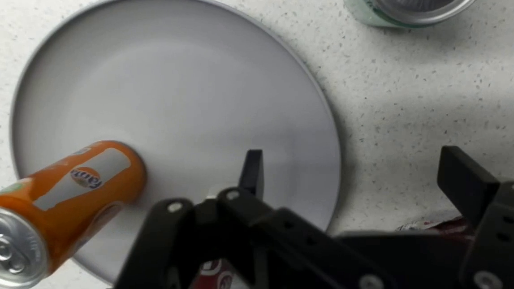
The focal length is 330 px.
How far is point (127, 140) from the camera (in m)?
0.27
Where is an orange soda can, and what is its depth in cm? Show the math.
Pixel: (62, 202)
Edges: (36, 172), (84, 243)
Apparent size = sqrt((84 - 36)**2 + (243 - 172)**2) = 86 px
Actual size ~ 5.4 cm
Distance = focal length * actual size / apparent size = 330 * 5.4 / 86 = 20.7 cm
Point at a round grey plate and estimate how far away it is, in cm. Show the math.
Pixel: (162, 75)
Edges: (14, 165), (317, 88)
Apparent size = sqrt((317 - 14)**2 + (165 - 88)**2) = 313 px
Actual size ~ 25.4 cm
Distance = focal length * actual size / apparent size = 330 * 25.4 / 313 = 26.8 cm
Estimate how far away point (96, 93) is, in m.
0.26
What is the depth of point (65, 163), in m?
0.22
